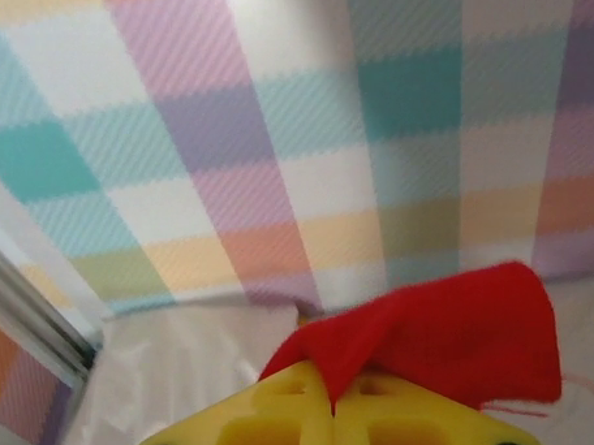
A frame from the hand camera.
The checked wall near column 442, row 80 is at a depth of 42.7 cm.
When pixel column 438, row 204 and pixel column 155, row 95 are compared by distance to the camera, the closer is pixel column 155, row 95.
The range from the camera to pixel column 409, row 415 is 7.1 cm.
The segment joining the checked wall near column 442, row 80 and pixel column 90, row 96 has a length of 29.8 cm.
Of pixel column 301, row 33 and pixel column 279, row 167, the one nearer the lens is pixel column 301, row 33.
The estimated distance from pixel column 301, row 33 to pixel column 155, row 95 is 13.5 cm.
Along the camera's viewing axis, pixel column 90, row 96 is 43.4 cm out.
